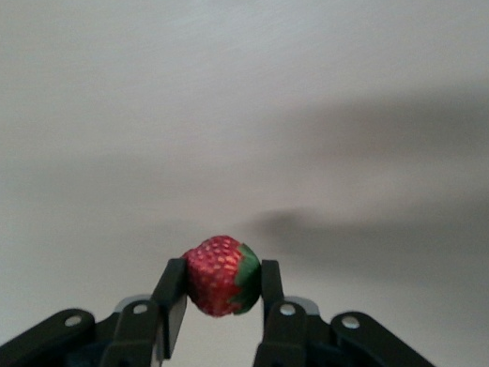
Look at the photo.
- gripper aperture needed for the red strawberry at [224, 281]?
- I'd estimate 3.0 cm.
